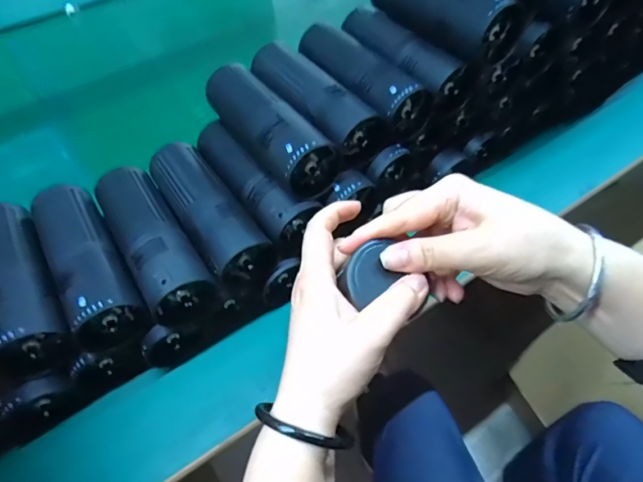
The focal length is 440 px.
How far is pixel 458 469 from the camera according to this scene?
53.9 cm

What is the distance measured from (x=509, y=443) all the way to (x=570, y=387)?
380 mm

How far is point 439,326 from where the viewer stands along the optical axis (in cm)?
127.6

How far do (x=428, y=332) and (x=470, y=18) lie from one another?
41.14 inches

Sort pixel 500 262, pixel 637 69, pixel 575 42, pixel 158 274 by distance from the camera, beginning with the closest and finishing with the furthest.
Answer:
pixel 500 262, pixel 158 274, pixel 575 42, pixel 637 69

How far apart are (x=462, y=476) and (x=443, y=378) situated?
0.79 meters

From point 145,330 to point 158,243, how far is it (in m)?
0.07

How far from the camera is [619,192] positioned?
1.06 m

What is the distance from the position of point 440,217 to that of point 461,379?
1132 millimetres

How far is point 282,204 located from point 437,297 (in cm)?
15.8

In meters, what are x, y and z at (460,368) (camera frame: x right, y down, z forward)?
(0.400, 0.369, 1.264)

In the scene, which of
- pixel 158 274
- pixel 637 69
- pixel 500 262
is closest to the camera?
pixel 500 262

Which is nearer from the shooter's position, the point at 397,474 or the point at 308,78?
the point at 308,78

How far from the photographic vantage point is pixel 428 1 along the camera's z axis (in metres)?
0.41

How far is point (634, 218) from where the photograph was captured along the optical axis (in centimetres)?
106.9

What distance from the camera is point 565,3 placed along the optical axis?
1.360 ft

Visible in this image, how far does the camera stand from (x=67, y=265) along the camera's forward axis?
0.36m

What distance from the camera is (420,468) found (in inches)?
20.72

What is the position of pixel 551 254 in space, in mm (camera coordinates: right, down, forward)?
(130, 8, 248)

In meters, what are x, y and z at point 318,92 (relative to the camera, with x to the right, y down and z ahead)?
(-0.003, -0.136, 0.402)

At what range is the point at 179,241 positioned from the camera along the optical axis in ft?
1.21

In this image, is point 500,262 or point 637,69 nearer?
point 500,262

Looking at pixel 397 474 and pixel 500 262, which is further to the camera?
pixel 397 474
